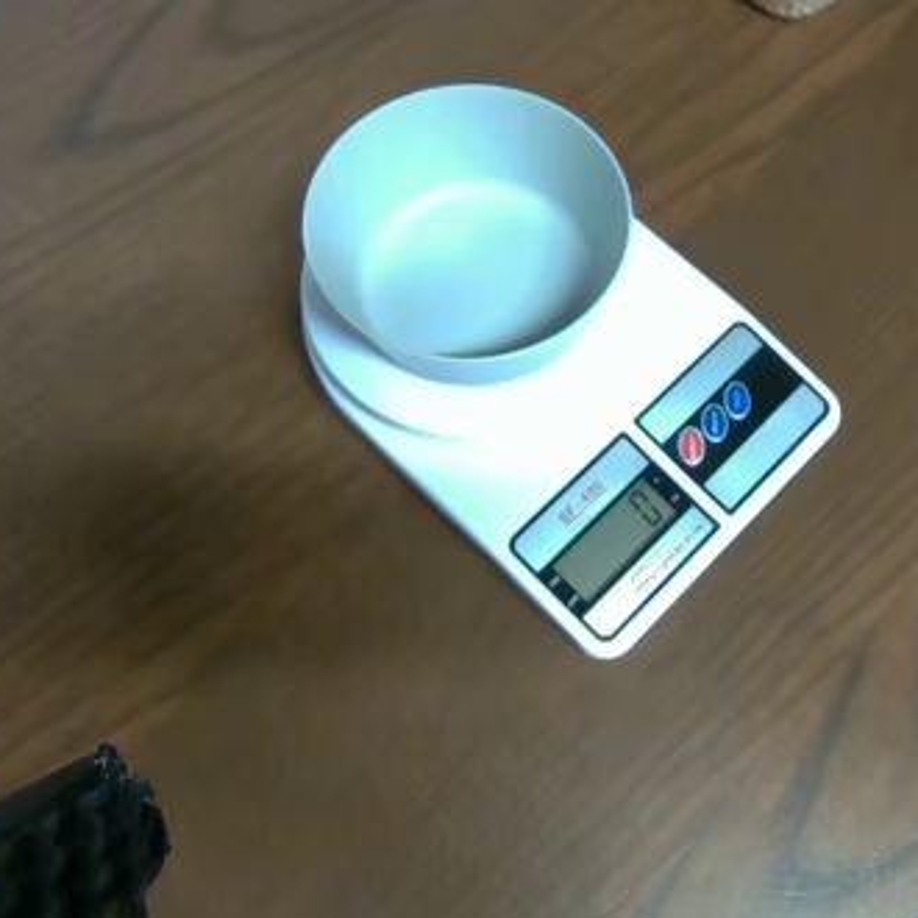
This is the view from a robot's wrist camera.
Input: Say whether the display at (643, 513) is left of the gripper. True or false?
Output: false
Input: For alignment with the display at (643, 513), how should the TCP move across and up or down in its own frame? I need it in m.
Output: Move the gripper 0.021 m right and 0.093 m down.
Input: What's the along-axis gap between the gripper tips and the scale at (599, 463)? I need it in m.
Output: 0.265 m more.
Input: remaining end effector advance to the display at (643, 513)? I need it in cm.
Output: 25.4 cm from the fingertips.
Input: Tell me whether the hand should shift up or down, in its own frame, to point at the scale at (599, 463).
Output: To aim directly at the scale at (599, 463), the end effector must shift, in its own frame, down.
